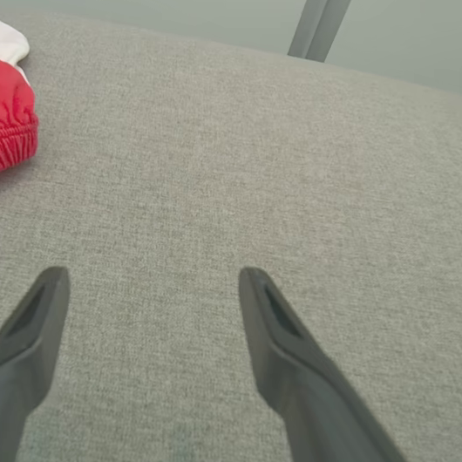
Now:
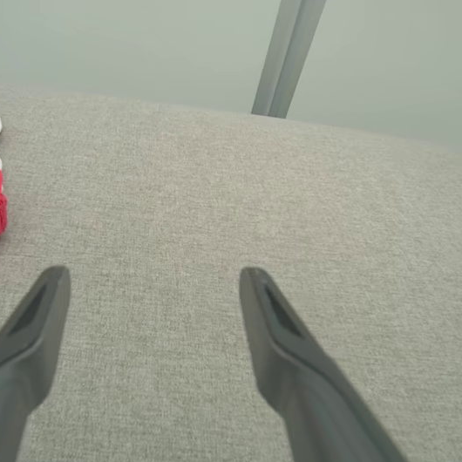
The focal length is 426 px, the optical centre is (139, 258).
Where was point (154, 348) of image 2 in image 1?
[195, 285]
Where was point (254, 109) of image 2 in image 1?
[292, 50]
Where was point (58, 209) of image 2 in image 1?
[91, 137]
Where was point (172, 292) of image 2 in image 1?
[213, 230]
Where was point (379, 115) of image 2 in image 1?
[421, 72]
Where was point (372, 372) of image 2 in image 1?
[426, 325]
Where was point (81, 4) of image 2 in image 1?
out of view
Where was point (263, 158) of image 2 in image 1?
[309, 99]
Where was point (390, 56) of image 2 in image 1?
[441, 6]
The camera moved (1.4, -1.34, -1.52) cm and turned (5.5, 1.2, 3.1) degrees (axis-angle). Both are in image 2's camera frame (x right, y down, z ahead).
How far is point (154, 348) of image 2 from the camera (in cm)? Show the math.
Same point in image 1: (195, 285)
Lens distortion: small
Corrected for the turn = (195, 285) rotated by (-5.5, -1.2, -3.1) degrees = (189, 323)
Disparity in x = 189 − 154 = 35 px
Pixels from centre = 189 − 139 = 50 px
Depth = (focal length × move right − pixels from centre × move ahead) ÷ disparity = (426 × 1.4 − 50 × (-1.52)) ÷ 35 = (596.4 − (-76)) ÷ 35 = 672.4 ÷ 35 = 19.2 cm
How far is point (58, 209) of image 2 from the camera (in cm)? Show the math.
Same point in image 1: (91, 137)
Lens distortion: small
Corrected for the turn = (91, 137) rotated by (-5.5, -1.2, -3.1) degrees = (78, 183)
Disparity in y = 183 − 209 = -26 px
Pixels from centre = 183 − 258 = -75 px
Depth = (focal length × move down − pixels from centre × move ahead) ÷ disparity = (426 × (-1.34) − (-75) × (-1.52)) ÷ (-26) = (-570.84 − 114) ÷ (-26) = -684.84 ÷ (-26) = 26.3 cm
